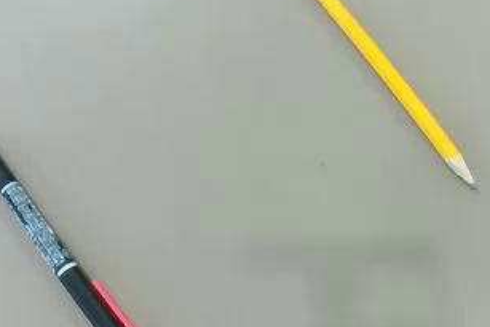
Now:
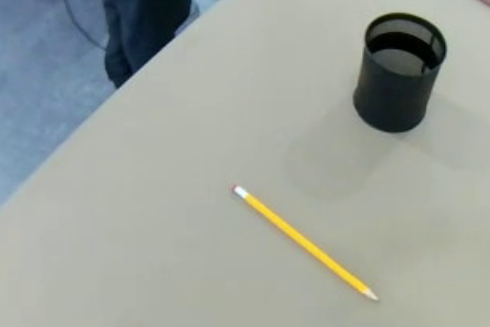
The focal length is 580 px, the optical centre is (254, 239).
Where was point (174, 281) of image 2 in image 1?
[90, 60]
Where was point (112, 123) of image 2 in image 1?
out of view
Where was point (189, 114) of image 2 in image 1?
out of view
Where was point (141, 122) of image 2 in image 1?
out of view
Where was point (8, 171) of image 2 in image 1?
out of view
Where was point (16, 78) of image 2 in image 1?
out of view
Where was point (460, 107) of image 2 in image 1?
out of view
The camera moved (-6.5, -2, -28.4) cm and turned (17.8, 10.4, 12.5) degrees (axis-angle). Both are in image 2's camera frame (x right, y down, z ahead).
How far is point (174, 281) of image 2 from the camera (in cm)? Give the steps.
In image 1: (90, 60)
Lens distortion: too large to triangulate
Estimated depth: about 55.2 cm
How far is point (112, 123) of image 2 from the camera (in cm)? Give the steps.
In image 1: out of view, so can't triangulate
Estimated depth: about 62.3 cm
